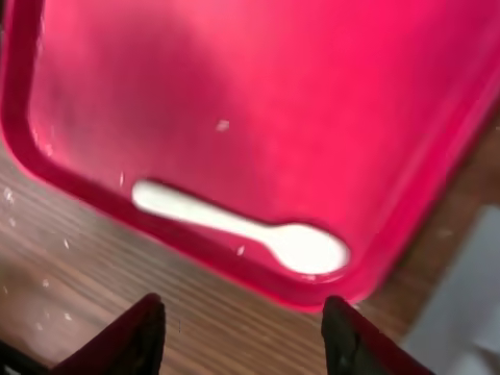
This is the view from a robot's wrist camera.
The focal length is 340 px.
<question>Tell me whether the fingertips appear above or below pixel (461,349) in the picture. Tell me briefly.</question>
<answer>In the picture, the fingertips are above pixel (461,349).</answer>
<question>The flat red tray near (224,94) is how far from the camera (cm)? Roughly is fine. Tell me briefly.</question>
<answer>Looks like 22cm.</answer>
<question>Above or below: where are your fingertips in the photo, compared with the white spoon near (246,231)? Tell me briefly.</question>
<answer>In the photo, the fingertips are below the white spoon near (246,231).</answer>
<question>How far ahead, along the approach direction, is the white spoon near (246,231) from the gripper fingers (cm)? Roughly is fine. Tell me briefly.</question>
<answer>Approximately 13cm.</answer>
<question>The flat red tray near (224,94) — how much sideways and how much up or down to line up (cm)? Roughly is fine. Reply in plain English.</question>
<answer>1cm to the left and 3cm up to line up with the flat red tray near (224,94).</answer>
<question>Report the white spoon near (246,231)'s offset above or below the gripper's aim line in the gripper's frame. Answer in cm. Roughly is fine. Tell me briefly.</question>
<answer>Shift 6cm down.</answer>
